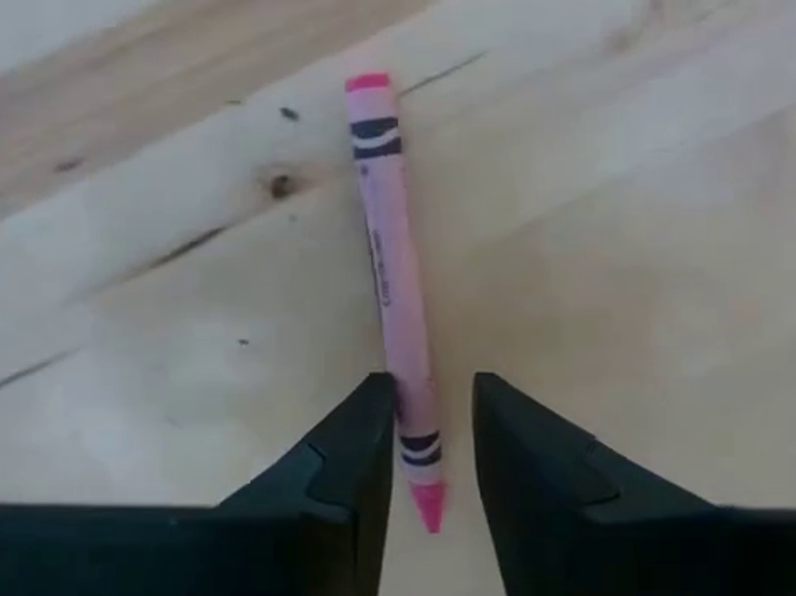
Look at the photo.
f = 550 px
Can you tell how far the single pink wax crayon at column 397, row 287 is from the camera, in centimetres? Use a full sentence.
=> Relative to the camera, the single pink wax crayon at column 397, row 287 sits at a depth of 10.2 centimetres.
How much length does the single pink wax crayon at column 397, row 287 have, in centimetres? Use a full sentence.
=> The longest side of the single pink wax crayon at column 397, row 287 is approximately 9.4 centimetres.
